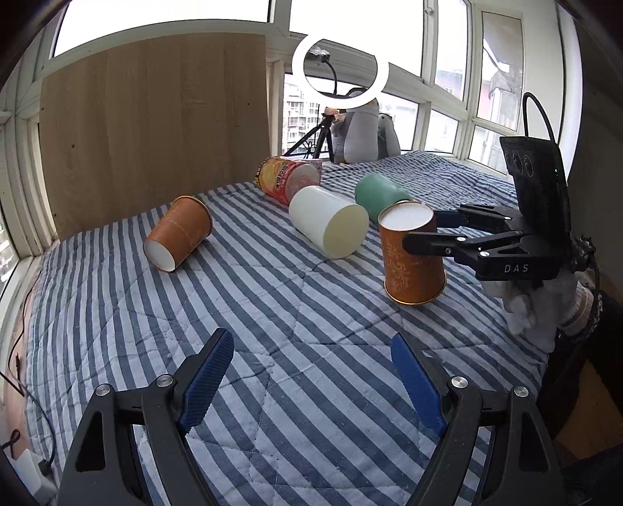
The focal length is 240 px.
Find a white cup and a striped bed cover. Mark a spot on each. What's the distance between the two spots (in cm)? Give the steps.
White cup: pixel (327, 218), depth ~ 26.2 cm
Striped bed cover: pixel (312, 419), depth ~ 14.3 cm
Difference in the image plane ~ 15.9 cm
Depth difference = 26.2 - 14.3 = 11.9 cm
Straight-line distance = sqrt(difference in the image plane**2 + depth difference**2) = sqrt(15.9**2 + 11.9**2) = 19.9 cm
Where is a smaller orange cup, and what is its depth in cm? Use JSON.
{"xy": [185, 225], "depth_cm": 25.3}
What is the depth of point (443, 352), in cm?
18.8
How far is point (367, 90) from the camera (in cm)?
50.2
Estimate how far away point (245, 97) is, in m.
0.43
